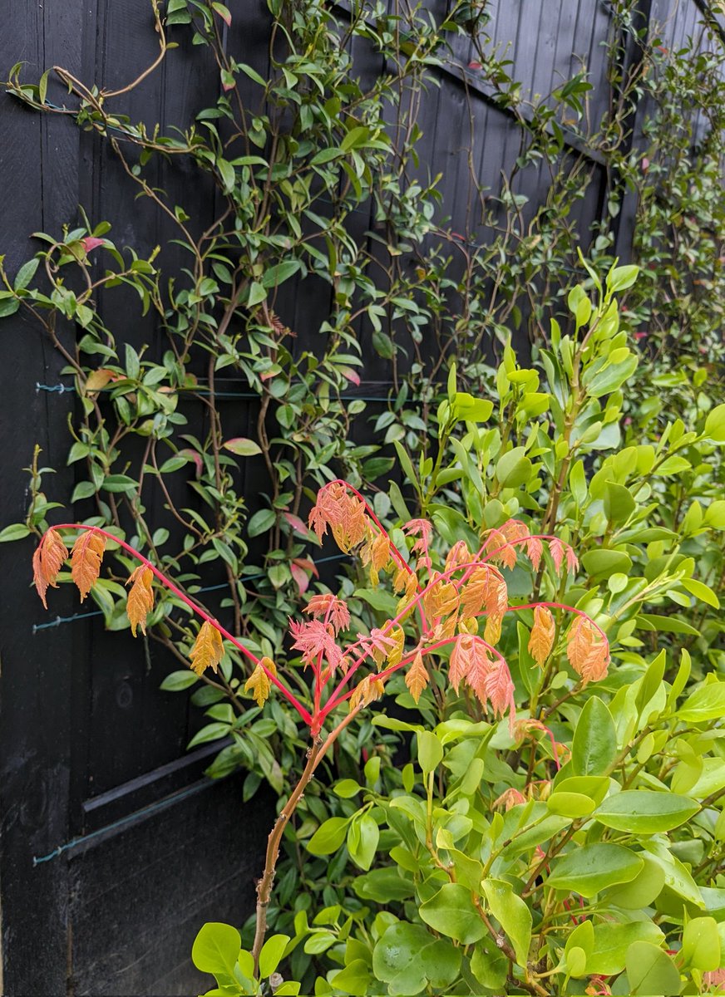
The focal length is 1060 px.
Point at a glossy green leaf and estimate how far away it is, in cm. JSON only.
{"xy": [645, 812], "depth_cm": 81.1}
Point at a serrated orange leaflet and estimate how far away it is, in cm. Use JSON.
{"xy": [483, 675], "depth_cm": 84.0}
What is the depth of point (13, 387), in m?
1.228
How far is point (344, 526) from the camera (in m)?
0.969
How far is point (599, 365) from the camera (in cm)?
122.6
